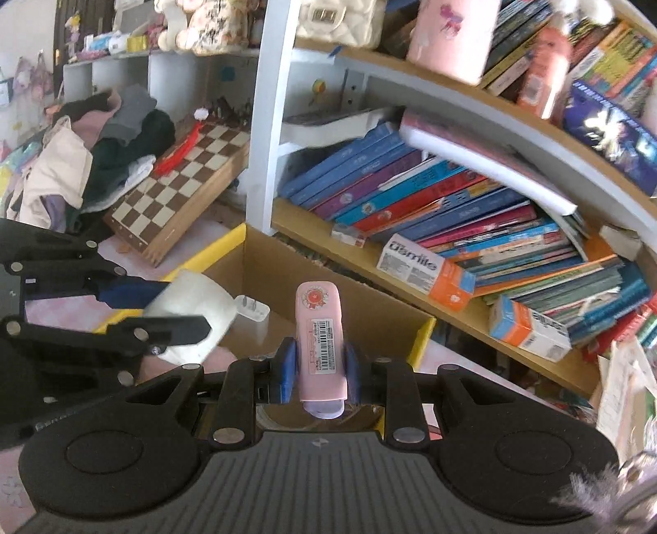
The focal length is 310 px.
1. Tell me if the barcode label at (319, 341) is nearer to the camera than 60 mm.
No.
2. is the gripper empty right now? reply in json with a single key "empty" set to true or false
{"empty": false}
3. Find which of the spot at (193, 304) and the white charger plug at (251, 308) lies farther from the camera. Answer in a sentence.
The farther one is the white charger plug.
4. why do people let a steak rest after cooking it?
resting helps the meat hold on to its juices when you cut it.
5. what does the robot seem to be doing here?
it seems to be moving a pink bottle into or out of an open cardboard box.
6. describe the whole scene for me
a black gripper is holding a pink bottle with a barcode in front of an open cardboard box with yellow edges. to the right there are white and wood shelves packed with leaning books, small boxes and bottles. on the left there's a pile of clothes and a checkered board, with another black arm reaching in.
